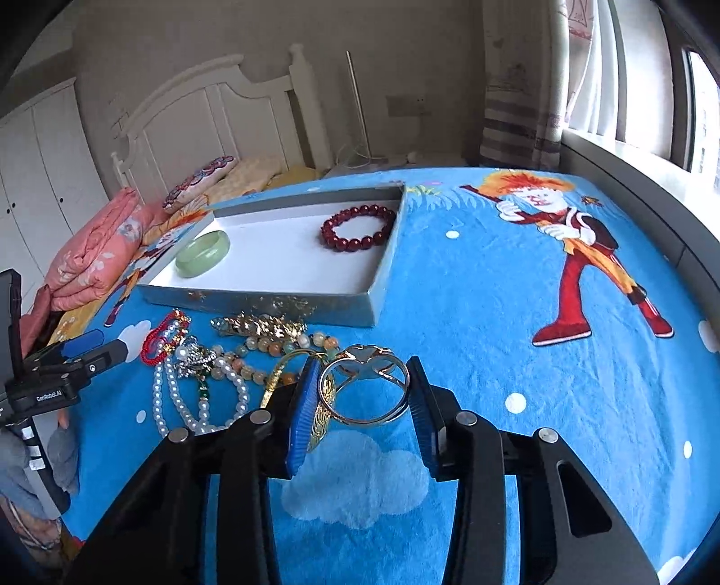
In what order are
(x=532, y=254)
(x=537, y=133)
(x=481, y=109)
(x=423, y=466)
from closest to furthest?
(x=423, y=466) < (x=532, y=254) < (x=537, y=133) < (x=481, y=109)

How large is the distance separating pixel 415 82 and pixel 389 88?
10.3 centimetres

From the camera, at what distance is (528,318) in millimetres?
166

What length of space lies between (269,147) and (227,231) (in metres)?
0.912

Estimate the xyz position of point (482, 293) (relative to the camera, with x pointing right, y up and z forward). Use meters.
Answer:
(0.089, 0.003, 0.192)

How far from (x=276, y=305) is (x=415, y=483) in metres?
0.148

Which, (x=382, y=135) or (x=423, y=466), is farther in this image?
(x=382, y=135)

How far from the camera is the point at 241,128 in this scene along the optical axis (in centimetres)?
98.8

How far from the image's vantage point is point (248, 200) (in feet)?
1.484

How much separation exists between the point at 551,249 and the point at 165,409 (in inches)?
13.93

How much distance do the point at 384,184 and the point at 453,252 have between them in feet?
0.385

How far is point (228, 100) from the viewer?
2.930ft

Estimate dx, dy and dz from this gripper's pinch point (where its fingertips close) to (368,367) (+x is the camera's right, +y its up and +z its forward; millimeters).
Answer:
(2, 4, -4)

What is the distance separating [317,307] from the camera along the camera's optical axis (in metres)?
0.183

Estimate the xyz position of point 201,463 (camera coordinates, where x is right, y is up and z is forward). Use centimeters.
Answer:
(-4.8, -4.9, 6.2)

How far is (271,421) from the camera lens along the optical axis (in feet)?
0.251

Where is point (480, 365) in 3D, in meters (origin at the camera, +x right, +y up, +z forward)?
(0.070, -0.040, 0.150)

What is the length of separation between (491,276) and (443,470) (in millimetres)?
170

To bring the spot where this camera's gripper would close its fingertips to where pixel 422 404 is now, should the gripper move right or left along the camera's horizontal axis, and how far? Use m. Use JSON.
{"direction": "right", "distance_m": 0.020}

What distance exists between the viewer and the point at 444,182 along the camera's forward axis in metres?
0.348

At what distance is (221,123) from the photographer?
3.194 ft

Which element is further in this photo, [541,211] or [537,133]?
[537,133]

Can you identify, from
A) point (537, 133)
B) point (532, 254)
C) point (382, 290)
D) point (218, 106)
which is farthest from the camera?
point (218, 106)

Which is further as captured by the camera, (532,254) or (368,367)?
(532,254)

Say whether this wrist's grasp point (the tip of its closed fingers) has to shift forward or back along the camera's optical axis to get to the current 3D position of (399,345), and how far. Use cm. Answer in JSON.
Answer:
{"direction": "forward", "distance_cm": 4.5}

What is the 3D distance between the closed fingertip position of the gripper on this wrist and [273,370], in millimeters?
72

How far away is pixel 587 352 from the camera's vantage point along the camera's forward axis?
134 millimetres
